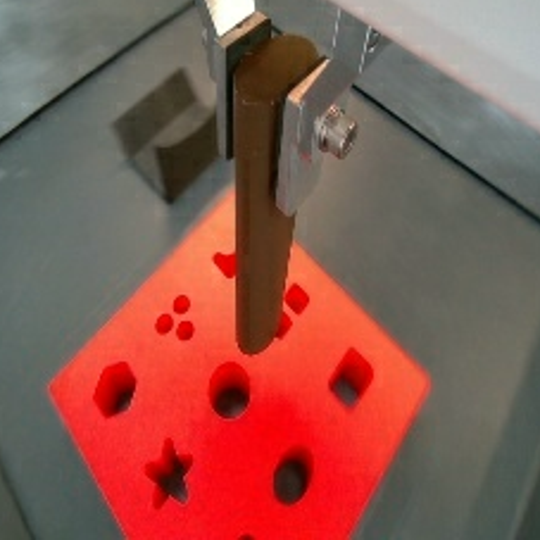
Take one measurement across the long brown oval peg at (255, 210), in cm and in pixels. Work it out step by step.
Actual size ≈ 14.2 cm
Edges: (237, 339), (281, 35)
Apparent size = √((281 - 237)² + (339 - 35)²) = 307 px
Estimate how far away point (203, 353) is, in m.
0.323
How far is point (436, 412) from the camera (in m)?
0.344
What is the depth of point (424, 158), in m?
0.480
